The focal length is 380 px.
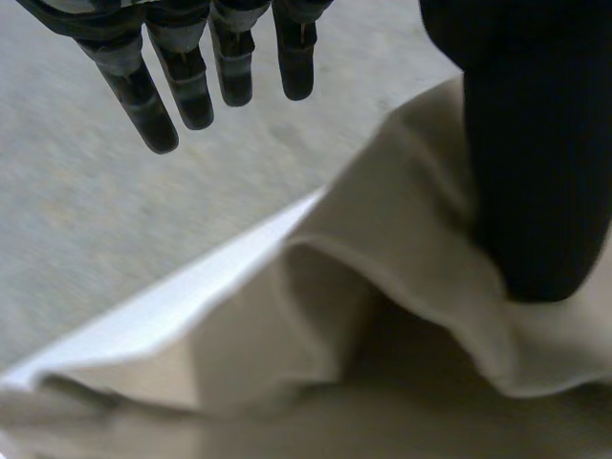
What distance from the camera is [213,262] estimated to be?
0.540 m

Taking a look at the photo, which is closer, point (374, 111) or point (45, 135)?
point (45, 135)

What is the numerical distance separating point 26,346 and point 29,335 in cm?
1.7

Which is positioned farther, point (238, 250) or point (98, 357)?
point (238, 250)

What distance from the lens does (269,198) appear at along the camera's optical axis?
60.0cm

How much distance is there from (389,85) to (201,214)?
386mm

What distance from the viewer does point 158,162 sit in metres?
0.539

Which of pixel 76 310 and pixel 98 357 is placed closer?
pixel 98 357

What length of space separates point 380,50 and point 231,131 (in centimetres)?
29.1

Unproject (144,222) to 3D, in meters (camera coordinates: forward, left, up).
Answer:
(0.543, 0.235, 0.015)

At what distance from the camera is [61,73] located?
0.486m

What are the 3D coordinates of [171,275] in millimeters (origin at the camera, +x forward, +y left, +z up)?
(562, 203, -65)

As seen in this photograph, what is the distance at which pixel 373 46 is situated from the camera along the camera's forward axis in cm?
62.7

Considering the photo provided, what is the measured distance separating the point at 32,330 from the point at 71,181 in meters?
0.213

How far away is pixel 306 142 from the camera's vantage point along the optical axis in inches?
23.98

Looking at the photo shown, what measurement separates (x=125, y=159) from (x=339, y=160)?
329mm

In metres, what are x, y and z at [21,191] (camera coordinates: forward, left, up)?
(0.489, 0.375, 0.054)

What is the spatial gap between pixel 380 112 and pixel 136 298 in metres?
0.491

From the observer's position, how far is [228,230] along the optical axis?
585 millimetres

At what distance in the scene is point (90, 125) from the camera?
505 millimetres

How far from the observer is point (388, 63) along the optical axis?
64.0cm
